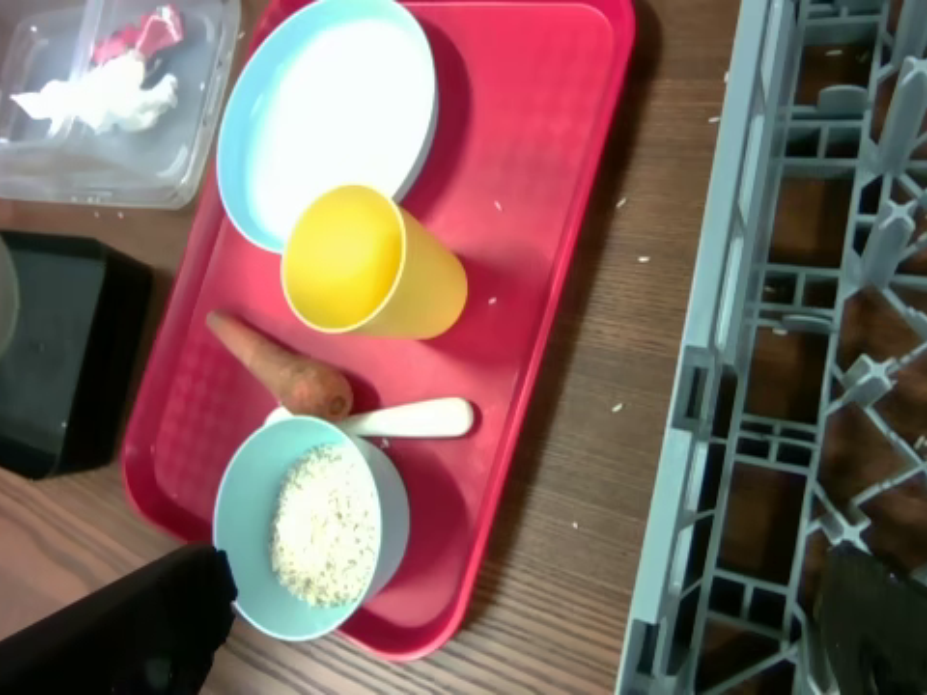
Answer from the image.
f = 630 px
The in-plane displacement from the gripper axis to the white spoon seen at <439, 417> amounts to 1.9 inches to the left and 4.5 inches down.
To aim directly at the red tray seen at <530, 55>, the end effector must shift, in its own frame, up.
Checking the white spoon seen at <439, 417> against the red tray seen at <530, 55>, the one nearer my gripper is the white spoon.
